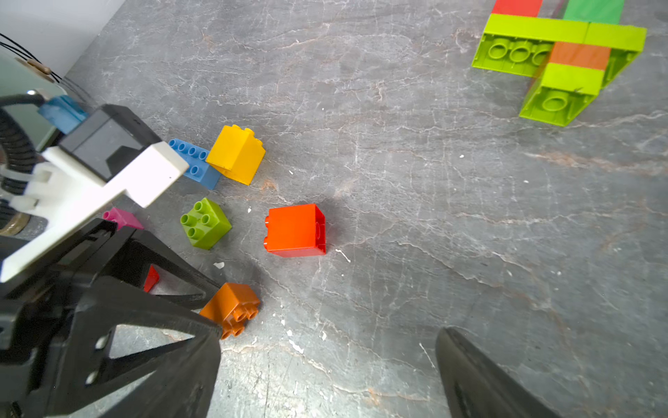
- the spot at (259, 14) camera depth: 321 millimeters
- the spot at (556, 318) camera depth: 146 millimeters
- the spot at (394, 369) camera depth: 159 millimeters
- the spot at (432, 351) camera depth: 157 millimeters
